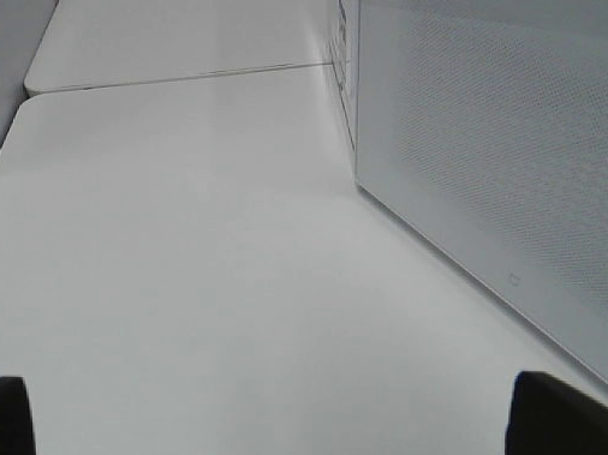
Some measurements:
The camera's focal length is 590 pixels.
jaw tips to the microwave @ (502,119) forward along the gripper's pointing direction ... 25.6 centimetres
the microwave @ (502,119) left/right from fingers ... 14.0 centimetres to the right
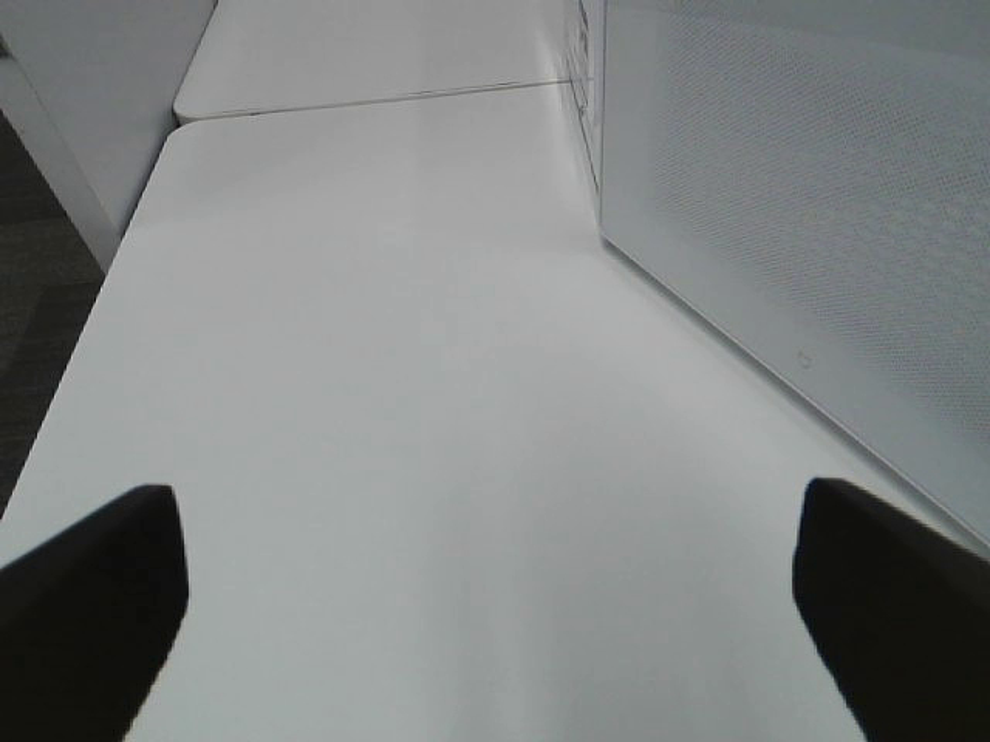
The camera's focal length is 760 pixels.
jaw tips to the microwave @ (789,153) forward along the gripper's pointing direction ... 25.6 centimetres
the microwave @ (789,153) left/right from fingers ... 14.0 centimetres to the right
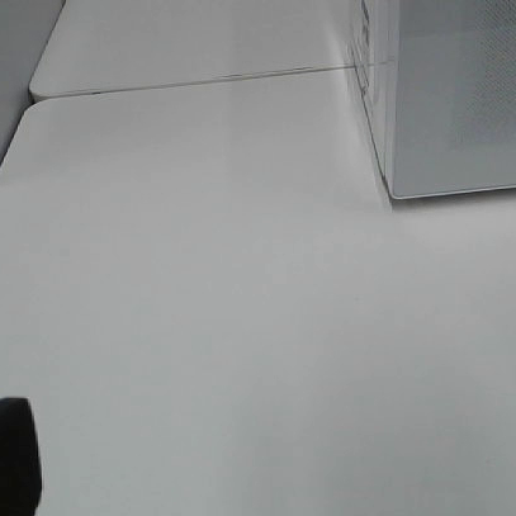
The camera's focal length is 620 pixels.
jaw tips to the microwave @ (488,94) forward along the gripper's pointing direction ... 37.2 centimetres
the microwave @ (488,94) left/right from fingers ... 15.0 centimetres to the right
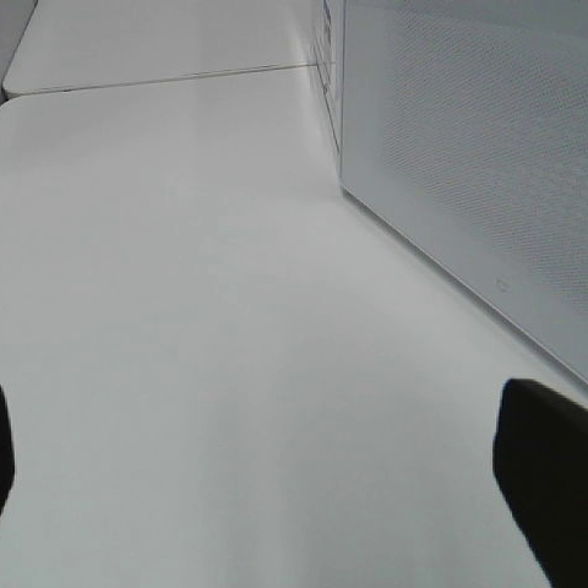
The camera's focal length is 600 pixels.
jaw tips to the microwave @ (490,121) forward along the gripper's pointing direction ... 25.6 centimetres
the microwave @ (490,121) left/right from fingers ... 14.0 centimetres to the right
